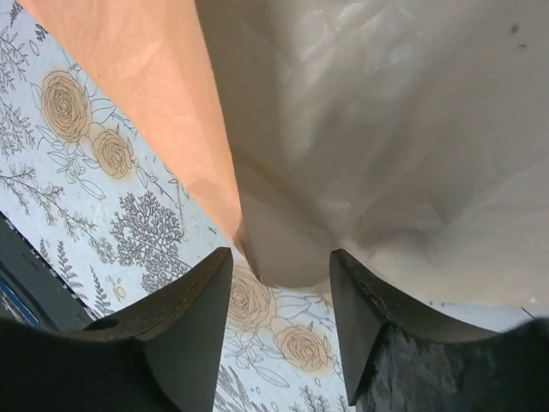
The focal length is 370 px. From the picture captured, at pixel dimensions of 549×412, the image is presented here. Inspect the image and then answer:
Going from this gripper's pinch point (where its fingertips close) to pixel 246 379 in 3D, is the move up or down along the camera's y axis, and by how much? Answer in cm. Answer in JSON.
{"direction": "down", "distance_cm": 8.1}

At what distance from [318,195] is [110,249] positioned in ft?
0.470

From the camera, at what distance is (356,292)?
0.321ft

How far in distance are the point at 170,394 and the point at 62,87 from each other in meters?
0.199

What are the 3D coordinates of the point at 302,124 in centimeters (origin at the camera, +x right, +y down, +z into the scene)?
(1.2, -3.4, 15.6)

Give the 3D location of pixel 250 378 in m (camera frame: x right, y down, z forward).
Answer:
(-0.014, 0.099, 0.211)

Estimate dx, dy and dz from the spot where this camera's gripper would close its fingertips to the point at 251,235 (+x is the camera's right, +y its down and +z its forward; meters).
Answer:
(-0.013, -0.006, 0.029)

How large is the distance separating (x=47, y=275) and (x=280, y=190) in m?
0.202

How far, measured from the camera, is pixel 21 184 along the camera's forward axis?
0.252m

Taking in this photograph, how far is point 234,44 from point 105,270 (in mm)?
165

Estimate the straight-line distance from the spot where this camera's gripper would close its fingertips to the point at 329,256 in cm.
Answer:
3.0

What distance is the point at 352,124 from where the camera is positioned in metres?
0.147

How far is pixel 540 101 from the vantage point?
119mm

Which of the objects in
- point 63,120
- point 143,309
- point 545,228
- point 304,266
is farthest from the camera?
point 63,120

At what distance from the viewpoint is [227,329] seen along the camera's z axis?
8.19 inches

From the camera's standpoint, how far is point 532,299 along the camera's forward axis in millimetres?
137

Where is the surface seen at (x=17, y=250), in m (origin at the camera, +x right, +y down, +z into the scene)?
(-0.191, 0.033, 0.277)

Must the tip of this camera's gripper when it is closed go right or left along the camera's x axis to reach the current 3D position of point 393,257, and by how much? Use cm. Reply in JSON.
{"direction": "right", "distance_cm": 4.8}

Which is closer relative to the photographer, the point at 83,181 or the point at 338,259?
the point at 338,259

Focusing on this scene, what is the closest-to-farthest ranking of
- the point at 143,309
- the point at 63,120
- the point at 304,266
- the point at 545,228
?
the point at 143,309 < the point at 545,228 < the point at 304,266 < the point at 63,120

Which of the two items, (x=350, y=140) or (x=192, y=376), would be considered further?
(x=350, y=140)

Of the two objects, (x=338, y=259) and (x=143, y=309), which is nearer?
(x=143, y=309)

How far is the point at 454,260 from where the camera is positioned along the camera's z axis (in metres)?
0.145

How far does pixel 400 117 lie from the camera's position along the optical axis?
5.47 inches

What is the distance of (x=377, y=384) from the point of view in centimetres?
7.7

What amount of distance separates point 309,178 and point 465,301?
81 millimetres

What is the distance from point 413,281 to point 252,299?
0.082m
